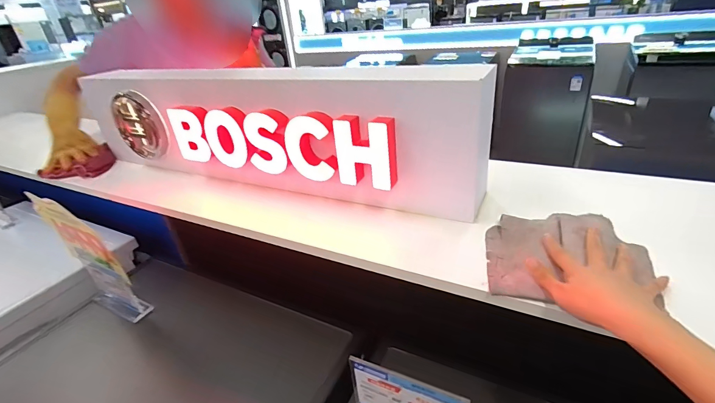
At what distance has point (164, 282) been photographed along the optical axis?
2.465 ft

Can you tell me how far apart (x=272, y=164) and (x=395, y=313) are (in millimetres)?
330

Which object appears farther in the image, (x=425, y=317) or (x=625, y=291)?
(x=425, y=317)

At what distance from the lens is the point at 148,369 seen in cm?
73.8

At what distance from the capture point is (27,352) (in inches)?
26.75

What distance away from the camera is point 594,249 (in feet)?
1.337

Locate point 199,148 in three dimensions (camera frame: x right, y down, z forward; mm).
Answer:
(-299, -100, 681)

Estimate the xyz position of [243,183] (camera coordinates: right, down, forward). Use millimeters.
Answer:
(-219, -35, 689)

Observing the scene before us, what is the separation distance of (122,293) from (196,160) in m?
0.311

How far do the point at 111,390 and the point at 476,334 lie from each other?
705mm

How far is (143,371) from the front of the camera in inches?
29.02

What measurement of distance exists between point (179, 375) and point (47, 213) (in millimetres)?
407

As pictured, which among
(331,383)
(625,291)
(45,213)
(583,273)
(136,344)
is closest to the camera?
(625,291)

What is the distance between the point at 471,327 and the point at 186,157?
1.953ft

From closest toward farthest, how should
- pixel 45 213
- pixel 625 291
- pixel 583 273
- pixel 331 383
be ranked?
1. pixel 625 291
2. pixel 583 273
3. pixel 331 383
4. pixel 45 213

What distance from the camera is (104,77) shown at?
0.834m

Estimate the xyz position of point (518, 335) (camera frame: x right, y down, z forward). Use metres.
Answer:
(0.230, 0.192, 0.511)

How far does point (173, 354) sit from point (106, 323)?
14.4 cm

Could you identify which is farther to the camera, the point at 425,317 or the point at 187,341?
the point at 187,341

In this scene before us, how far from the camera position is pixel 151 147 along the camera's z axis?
0.812 metres

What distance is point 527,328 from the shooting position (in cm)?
50.7

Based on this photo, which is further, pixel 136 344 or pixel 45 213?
pixel 136 344

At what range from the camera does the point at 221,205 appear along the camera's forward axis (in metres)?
0.747
